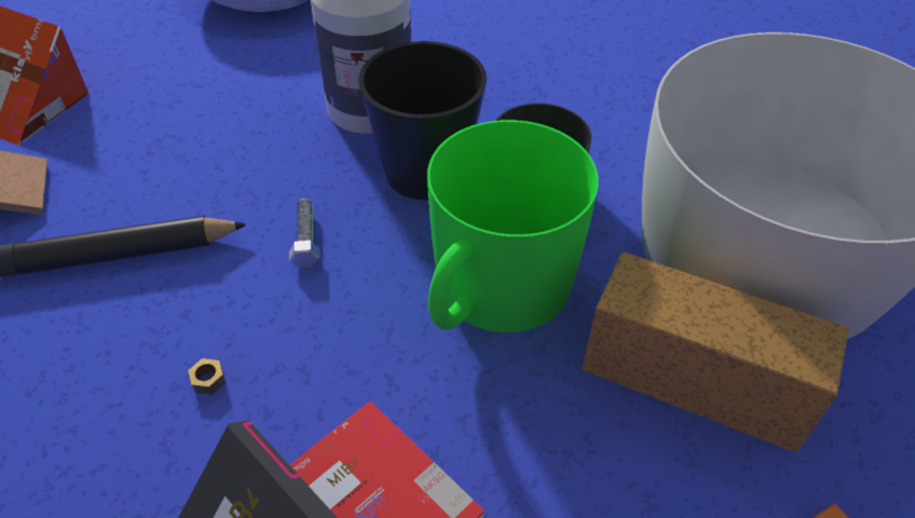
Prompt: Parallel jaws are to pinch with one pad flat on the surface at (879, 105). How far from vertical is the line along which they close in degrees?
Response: 86

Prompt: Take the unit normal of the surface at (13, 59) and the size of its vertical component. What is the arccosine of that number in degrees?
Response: 40

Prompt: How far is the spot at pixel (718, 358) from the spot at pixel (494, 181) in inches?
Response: 6

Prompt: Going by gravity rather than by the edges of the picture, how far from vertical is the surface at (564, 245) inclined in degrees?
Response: 2

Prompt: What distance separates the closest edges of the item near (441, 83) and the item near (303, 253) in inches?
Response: 2

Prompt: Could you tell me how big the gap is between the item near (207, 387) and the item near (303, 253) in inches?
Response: 3

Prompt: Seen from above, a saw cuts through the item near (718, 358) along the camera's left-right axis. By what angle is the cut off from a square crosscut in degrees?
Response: 65

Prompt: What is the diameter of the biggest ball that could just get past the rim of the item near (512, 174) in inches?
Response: 3

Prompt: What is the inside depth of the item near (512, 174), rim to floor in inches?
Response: 3

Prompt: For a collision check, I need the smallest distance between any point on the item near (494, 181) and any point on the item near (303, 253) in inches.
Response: 3

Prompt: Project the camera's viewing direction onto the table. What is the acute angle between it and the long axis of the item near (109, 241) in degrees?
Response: 77

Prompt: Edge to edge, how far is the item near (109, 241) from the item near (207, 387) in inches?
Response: 3

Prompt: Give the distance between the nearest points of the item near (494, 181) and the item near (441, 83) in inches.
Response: 1

